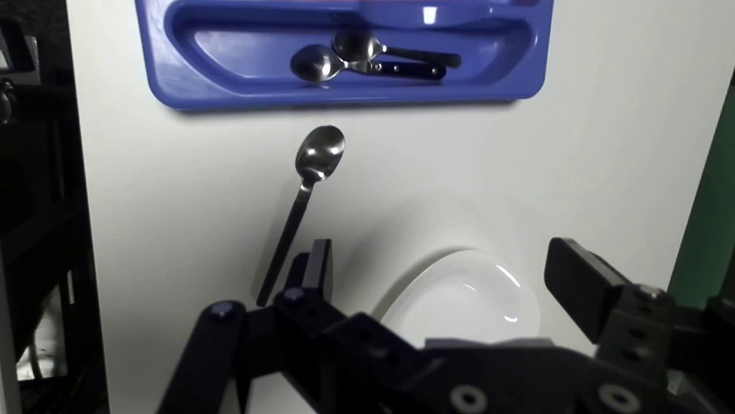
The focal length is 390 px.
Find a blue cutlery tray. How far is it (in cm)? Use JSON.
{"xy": [229, 99], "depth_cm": 29.6}
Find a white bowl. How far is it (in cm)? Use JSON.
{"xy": [465, 304], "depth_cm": 48.9}
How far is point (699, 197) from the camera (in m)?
0.599
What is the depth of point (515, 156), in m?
0.457
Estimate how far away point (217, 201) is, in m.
0.358
